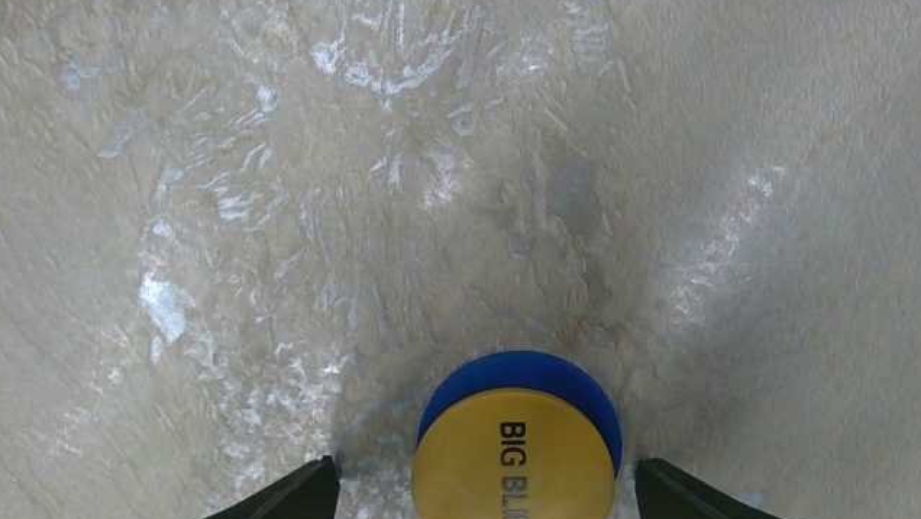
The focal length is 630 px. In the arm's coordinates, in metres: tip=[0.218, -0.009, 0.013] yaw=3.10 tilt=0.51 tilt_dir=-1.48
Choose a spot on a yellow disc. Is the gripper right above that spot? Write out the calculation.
Yellow disc: at (513, 466)
Going straight down, the gripper lands at: (486, 468)
Error right in the image: about 0.006 m
Error up in the image: about 0.000 m
Image right, in the arm's axes = (cos(yaw), sin(yaw)) = (cos(3.10), sin(3.10)) = (-0.999, 0.042)
Image up, in the arm's axes = (-sin(yaw), cos(yaw)) = (-0.042, -0.999)
Move = error right * image right + error up * image up = 0.006 * (-0.999, 0.042) + 0.000 * (-0.042, -0.999) = (-0.006, 0.000) m
Target = tip + move = (0.218, -0.009) + (-0.006, 0.000) = (0.212, -0.009) m
Distance to move = sqrt((-0.006)^2 + 0.000^2) = 0.006 m
Lined up (within 0.02 m)? 0.006 < 0.02, so yes
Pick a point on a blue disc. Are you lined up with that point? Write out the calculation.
Blue disc: at (537, 371)
Going straight down, the gripper lands at: (486, 468)
Error right in the image: about 0.011 m
Error up in the image: about 0.022 m
Image right, in the arm's axes = (cos(yaw), sin(yaw)) = (cos(3.10), sin(3.10)) = (-0.999, 0.042)
Image up, in the arm's axes = (-sin(yaw), cos(yaw)) = (-0.042, -0.999)
Move = error right * image right + error up * image up = 0.011 * (-0.999, 0.042) + 0.022 * (-0.042, -0.999) = (-0.012, -0.022) m
Target = tip + move = (0.218, -0.009) + (-0.012, -0.022) = (0.206, -0.031) m
Distance to move = sqrt((-0.012)^2 + (-0.022)^2) = 0.025 m
Lined up (within 0.02 m)? 0.025 >= 0.02, so no
